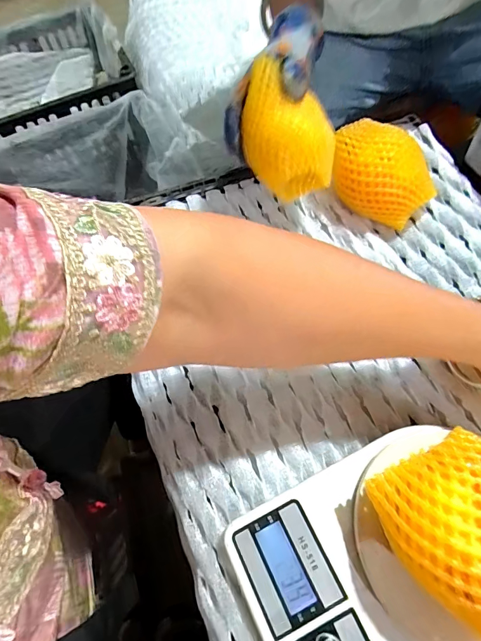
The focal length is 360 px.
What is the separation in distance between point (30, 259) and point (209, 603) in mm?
274

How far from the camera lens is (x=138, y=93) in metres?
0.71

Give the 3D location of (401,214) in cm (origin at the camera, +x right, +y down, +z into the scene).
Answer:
(16.6, -10.9, 37.3)

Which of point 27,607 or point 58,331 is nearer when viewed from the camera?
point 58,331

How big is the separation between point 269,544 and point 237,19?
88.9cm

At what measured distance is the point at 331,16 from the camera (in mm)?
576

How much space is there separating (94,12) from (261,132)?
846mm

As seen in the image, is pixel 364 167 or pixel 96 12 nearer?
pixel 364 167

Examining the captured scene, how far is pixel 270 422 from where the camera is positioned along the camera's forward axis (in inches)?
11.96

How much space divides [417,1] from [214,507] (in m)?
0.76

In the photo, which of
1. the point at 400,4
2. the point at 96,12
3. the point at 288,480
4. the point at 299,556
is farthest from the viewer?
the point at 96,12

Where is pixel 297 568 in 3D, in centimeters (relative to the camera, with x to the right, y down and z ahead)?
(4.0, 17.2, 25.1)

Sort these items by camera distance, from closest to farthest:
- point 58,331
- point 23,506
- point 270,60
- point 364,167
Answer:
point 58,331, point 23,506, point 270,60, point 364,167

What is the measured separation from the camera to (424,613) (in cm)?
22.6

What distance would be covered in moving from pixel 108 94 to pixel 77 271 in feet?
2.63

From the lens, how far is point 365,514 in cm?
25.1

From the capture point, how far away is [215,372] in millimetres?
330

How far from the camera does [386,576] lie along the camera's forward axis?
23.7cm

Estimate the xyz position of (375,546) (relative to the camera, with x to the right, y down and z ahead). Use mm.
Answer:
(90, 151, 242)

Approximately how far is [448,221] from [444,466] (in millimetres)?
282

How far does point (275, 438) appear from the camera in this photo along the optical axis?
0.986ft

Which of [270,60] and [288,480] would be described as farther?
[270,60]

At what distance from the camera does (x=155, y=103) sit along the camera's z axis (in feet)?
2.36
